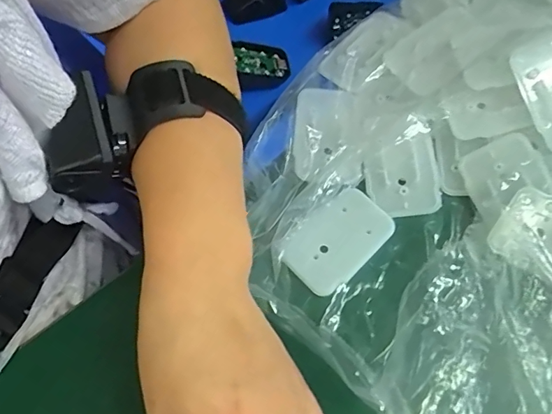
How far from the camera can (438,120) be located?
0.296 meters

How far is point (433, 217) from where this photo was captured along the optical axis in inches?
11.41

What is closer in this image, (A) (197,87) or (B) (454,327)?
(B) (454,327)

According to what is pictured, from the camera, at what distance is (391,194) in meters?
0.293

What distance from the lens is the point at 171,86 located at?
231 millimetres

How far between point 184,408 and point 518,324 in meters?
0.152

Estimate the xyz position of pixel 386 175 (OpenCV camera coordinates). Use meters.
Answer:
(0.070, -0.020, 0.295)

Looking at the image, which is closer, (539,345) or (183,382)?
(183,382)

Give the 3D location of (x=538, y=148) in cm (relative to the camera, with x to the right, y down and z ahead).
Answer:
(15.6, -3.5, 27.6)

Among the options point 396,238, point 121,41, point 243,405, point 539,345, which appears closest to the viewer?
point 243,405

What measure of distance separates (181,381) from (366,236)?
0.145 metres

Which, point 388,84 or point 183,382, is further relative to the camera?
point 388,84

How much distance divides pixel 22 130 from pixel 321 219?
0.168 m

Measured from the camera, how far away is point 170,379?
185mm

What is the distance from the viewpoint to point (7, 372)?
27.3 cm

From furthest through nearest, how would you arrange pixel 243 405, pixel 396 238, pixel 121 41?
1. pixel 396 238
2. pixel 121 41
3. pixel 243 405

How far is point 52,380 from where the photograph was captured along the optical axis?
281 mm

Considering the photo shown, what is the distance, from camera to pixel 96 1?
0.235 metres

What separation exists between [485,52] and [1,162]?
0.873ft

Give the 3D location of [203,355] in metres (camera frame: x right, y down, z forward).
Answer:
(-0.029, 0.060, 0.186)

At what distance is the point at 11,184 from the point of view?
0.683ft

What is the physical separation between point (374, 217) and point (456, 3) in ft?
0.529

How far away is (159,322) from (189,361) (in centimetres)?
2.2
